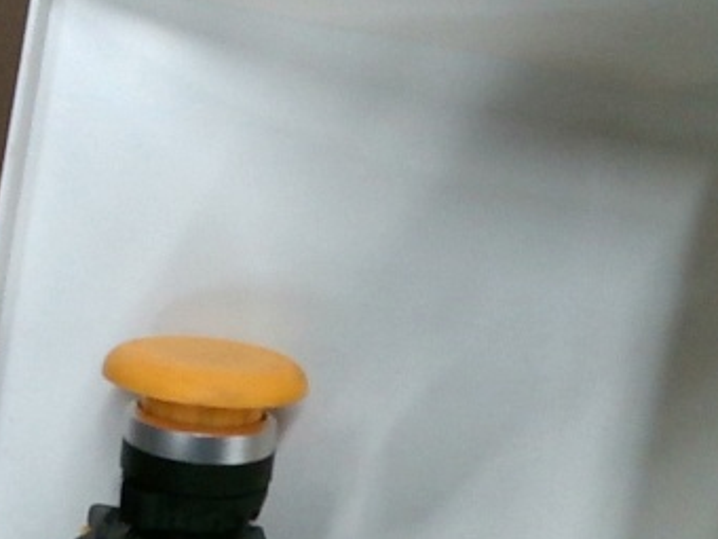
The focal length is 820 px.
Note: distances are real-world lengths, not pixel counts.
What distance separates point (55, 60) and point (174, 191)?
3.4 cm

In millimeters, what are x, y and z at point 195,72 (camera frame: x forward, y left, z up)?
(162, 33, 39)

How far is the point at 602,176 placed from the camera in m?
0.182

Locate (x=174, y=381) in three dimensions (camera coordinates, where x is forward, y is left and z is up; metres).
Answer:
(0.144, 0.033, -0.020)

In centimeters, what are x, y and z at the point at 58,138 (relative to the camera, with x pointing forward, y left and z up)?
(15.5, 5.9, 2.6)

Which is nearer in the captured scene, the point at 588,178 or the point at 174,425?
the point at 174,425

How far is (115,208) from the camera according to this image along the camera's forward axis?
0.159 m

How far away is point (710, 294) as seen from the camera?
0.604ft

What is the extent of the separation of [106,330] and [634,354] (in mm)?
114

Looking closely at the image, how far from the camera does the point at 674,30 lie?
0.485 ft

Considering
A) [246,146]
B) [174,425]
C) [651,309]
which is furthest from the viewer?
[651,309]

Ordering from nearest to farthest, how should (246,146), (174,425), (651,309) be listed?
(174,425) < (246,146) < (651,309)

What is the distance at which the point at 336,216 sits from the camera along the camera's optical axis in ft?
0.568

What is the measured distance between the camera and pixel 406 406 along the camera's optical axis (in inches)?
7.15

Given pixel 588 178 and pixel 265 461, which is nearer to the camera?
pixel 265 461

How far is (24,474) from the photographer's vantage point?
0.157m

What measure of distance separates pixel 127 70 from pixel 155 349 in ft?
0.182

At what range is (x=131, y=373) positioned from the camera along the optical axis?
146 millimetres

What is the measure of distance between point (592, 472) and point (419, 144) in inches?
3.28

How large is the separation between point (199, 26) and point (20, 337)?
0.072 meters

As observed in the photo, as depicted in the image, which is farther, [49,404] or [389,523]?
[389,523]

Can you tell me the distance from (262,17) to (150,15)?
22 millimetres

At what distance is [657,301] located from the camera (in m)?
0.187
